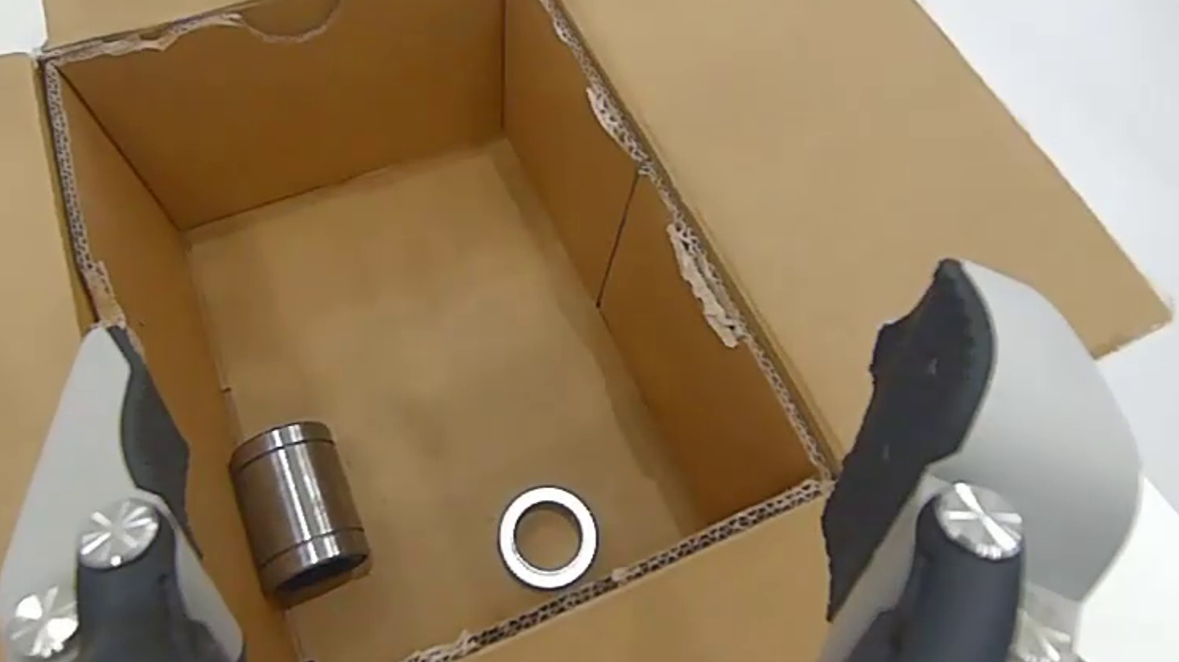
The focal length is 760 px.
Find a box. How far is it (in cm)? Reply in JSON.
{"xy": [590, 200], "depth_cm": 40.3}
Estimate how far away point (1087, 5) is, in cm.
161.0
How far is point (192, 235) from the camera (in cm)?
46.8
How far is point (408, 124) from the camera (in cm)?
46.7
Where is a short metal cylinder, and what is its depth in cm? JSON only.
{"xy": [295, 496], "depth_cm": 35.9}
